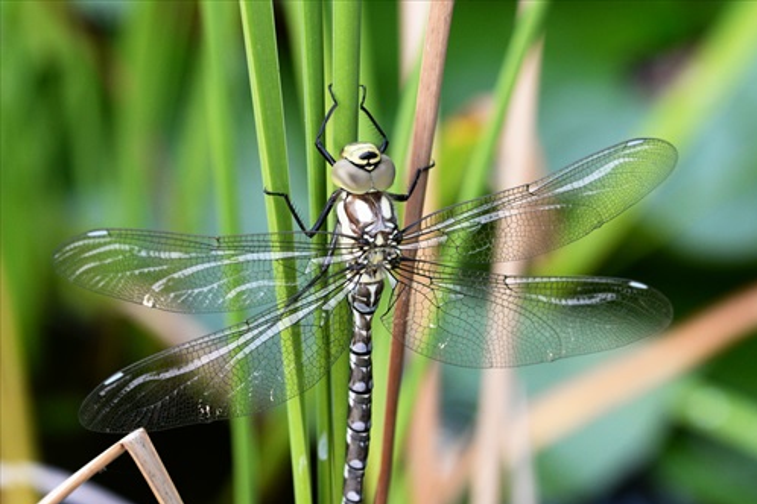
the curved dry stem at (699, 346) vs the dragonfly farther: the curved dry stem
